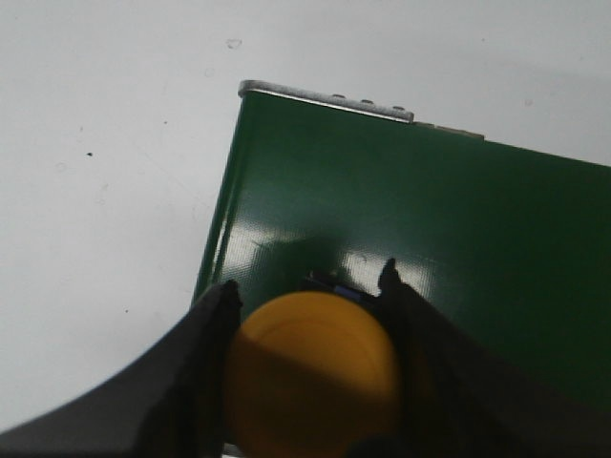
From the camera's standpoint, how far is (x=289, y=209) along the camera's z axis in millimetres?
207

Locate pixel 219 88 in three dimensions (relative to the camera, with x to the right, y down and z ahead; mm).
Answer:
(-53, -72, 283)

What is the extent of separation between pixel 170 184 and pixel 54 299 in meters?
0.092

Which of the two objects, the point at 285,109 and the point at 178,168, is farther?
the point at 178,168

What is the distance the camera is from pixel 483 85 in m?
0.281

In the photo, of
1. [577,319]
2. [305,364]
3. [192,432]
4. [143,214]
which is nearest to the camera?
[192,432]

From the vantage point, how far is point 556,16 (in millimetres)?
287

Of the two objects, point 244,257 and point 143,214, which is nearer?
point 244,257

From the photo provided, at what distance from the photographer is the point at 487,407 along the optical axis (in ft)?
0.224

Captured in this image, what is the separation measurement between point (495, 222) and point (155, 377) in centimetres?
16.8

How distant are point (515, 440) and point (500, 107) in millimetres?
252

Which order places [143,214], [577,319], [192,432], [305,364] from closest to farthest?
[192,432] < [305,364] < [577,319] < [143,214]

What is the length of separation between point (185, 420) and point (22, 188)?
25.1cm

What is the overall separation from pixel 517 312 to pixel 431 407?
130 millimetres

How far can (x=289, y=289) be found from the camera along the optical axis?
0.203 metres

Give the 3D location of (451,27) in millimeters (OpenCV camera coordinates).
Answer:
(88, -110, 286)

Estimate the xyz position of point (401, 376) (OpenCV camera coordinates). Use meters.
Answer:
(0.022, 0.038, 0.107)

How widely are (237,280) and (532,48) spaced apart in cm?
22.5

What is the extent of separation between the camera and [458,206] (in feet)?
0.675

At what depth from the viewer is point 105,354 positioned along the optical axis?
267 millimetres

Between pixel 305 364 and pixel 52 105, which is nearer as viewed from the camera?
pixel 305 364

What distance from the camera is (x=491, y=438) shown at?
0.218 feet

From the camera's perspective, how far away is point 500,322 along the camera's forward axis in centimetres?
19.9
